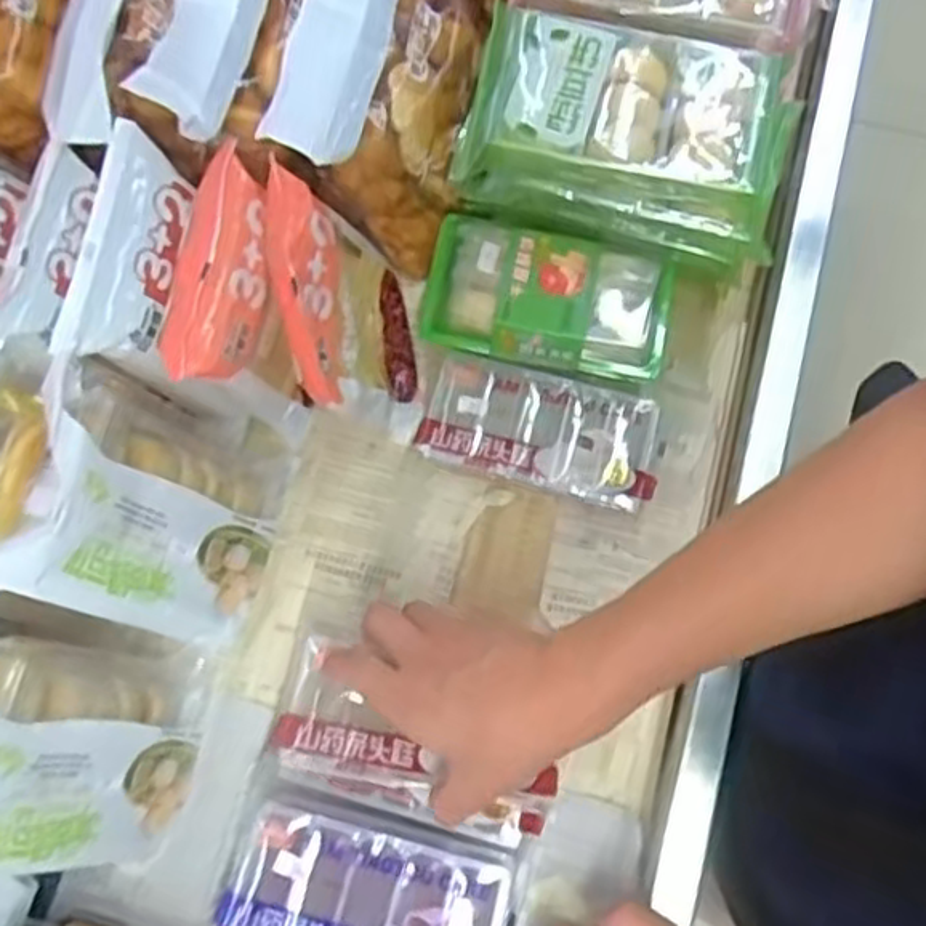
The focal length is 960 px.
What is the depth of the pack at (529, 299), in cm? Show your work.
Edges: (428, 277), (666, 326)
Real span ≈ 16.3 cm
Span in the image = √((666 - 428)² + (326 - 277)²) = 243 px
Depth = focal length × real span / span in the image = 960 × 16.3 / 243 = 64.4 cm
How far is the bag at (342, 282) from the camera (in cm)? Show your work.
Edges: (272, 157), (405, 443)
Real span ≈ 19.7 cm
Span in the image = √((405 - 272)² + (443 - 157)²) = 315 px
Depth = focal length × real span / span in the image = 960 × 19.7 / 315 = 60.0 cm
